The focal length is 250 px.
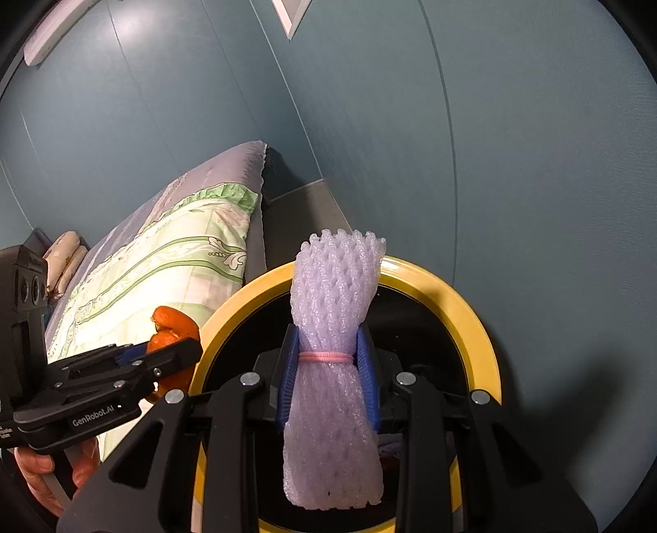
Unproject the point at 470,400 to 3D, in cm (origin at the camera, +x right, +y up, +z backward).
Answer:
(4.6, -4.4, -6.4)

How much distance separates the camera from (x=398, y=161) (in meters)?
0.30

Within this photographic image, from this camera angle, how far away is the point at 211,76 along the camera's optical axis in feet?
3.50

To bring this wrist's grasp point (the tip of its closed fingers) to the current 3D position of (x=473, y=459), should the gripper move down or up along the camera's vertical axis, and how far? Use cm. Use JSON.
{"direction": "down", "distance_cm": 1.8}

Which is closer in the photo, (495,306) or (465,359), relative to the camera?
(465,359)

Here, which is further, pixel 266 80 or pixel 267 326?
pixel 266 80

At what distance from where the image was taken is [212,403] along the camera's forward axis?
0.223ft

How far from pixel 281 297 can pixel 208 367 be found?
11.0 centimetres

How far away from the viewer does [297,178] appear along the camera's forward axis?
64.71 inches

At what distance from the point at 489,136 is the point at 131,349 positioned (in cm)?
29.4

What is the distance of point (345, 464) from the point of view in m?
0.08

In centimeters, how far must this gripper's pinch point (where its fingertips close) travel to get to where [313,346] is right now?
2.0

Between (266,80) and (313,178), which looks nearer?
(266,80)

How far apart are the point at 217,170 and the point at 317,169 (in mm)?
796

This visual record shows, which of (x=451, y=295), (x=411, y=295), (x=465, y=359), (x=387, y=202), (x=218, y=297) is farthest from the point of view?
(x=387, y=202)

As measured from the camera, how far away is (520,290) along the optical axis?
0.15m

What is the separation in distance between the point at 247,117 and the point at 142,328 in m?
1.44

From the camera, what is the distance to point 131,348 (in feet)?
0.47

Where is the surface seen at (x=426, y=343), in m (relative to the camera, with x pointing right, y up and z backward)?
(0.092, -0.072, -0.216)

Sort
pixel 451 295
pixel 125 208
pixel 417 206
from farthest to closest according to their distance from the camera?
pixel 125 208 → pixel 417 206 → pixel 451 295

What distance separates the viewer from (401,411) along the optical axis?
0.07 meters

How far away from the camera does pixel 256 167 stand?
3.663 feet

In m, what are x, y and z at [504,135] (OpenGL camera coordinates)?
(0.106, 0.078, -0.108)

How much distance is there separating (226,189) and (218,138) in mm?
882

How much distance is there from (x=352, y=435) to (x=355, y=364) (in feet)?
0.11

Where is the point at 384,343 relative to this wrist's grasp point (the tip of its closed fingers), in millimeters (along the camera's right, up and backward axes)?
(61, -48, -135)

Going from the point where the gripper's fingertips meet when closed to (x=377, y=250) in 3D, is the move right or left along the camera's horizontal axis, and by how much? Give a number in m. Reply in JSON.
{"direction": "right", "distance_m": 0.027}
